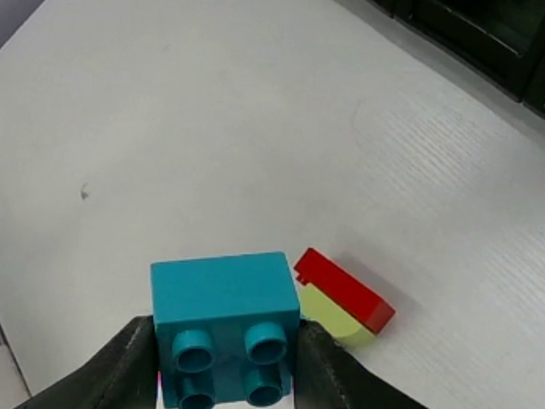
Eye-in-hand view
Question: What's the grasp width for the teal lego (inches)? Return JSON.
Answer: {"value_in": 1.2}

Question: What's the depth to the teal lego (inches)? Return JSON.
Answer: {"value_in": 5.2}

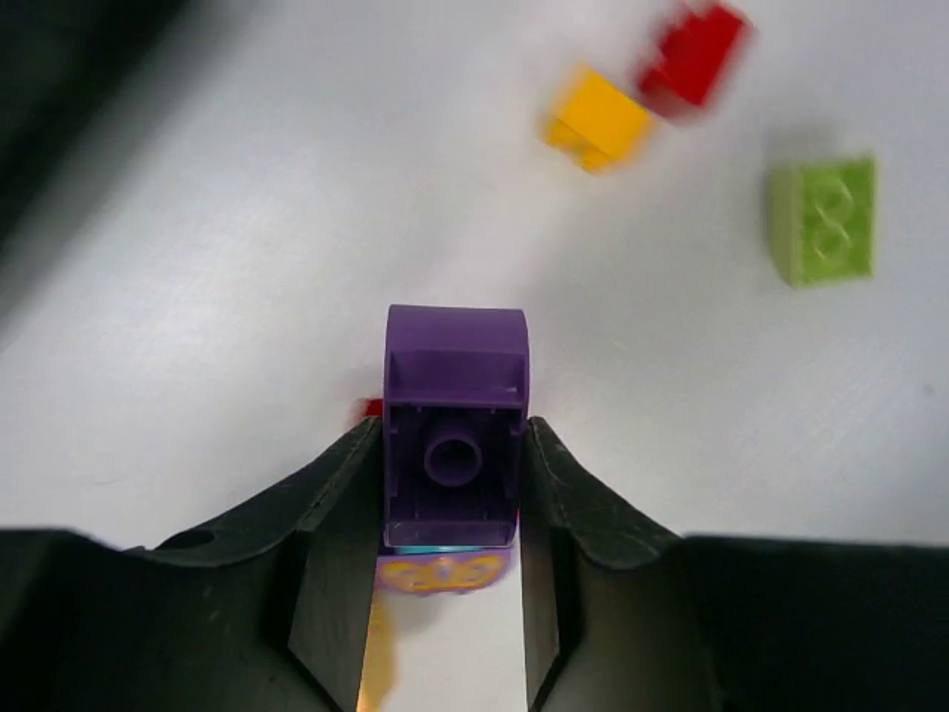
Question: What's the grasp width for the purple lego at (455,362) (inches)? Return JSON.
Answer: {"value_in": 1.2}

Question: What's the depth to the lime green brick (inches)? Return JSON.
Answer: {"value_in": 8.3}

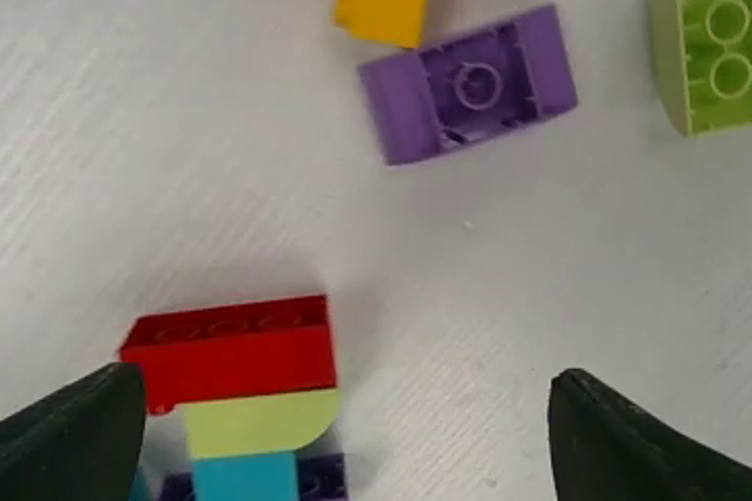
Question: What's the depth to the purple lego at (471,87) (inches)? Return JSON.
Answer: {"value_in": 9.4}

